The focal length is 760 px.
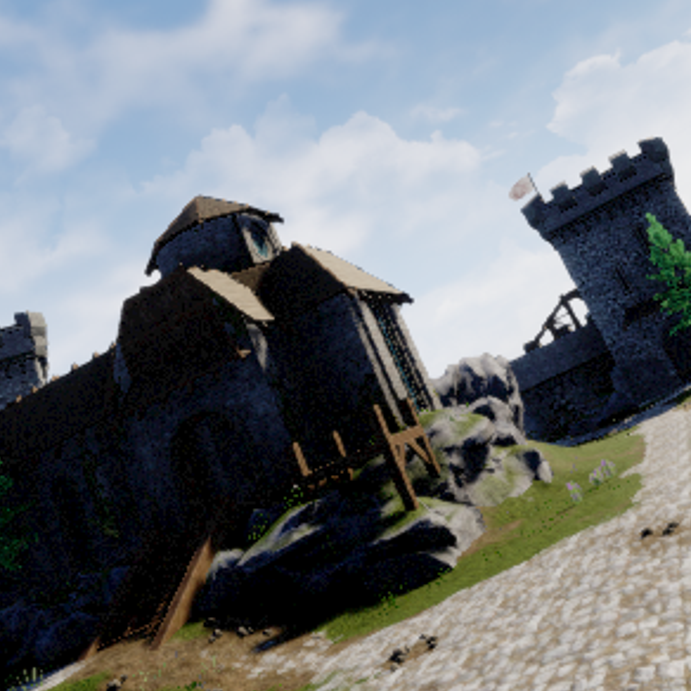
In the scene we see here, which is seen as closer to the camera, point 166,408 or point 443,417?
point 443,417

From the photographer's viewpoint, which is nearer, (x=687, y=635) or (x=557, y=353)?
(x=687, y=635)

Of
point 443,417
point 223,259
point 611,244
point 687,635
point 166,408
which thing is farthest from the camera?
point 611,244

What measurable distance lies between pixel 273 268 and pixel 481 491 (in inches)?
508

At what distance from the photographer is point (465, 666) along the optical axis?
1330 centimetres

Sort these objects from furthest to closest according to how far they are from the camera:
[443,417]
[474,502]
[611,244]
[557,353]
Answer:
[557,353]
[611,244]
[443,417]
[474,502]

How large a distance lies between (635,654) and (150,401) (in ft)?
72.4

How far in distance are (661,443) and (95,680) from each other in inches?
766

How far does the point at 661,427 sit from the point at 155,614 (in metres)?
21.3

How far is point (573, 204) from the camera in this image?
186 ft

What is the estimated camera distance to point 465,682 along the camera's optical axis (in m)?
12.5

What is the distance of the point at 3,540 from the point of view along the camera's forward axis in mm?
33629

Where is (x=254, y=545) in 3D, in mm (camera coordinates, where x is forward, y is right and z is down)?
(23182, -2487, 5374)

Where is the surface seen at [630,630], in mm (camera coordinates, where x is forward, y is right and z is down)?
(11158, 3983, 3803)

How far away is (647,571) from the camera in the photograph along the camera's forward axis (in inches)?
526

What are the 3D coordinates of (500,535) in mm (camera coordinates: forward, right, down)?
(23223, 4593, 5283)

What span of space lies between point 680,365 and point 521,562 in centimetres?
4930

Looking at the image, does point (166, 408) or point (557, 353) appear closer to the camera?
point (166, 408)

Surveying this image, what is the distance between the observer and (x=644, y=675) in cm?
956

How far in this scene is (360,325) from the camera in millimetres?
30565

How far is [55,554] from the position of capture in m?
36.1

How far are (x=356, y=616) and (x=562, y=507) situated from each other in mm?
7219

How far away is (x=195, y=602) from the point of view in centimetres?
2311
